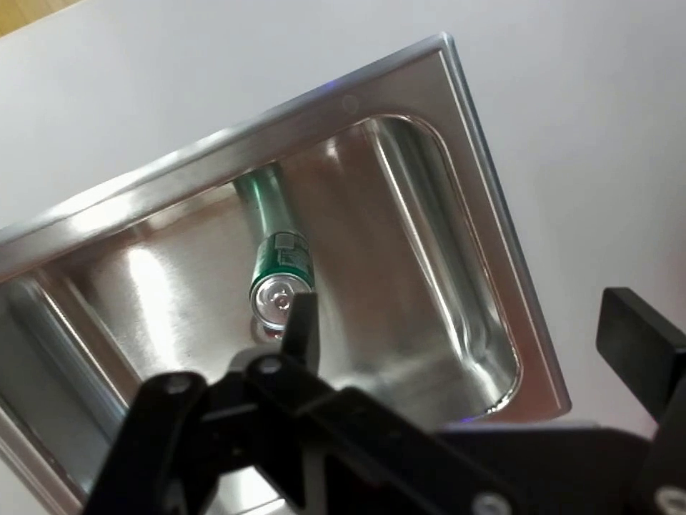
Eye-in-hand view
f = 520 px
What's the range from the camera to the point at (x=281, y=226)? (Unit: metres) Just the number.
0.517

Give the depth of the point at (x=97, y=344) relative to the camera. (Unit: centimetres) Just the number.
53.1

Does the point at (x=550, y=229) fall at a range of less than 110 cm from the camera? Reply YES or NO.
YES.

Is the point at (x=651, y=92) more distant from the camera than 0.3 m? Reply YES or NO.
YES.

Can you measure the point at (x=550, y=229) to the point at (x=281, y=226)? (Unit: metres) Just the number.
0.248

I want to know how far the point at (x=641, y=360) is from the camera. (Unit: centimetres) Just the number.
13.4

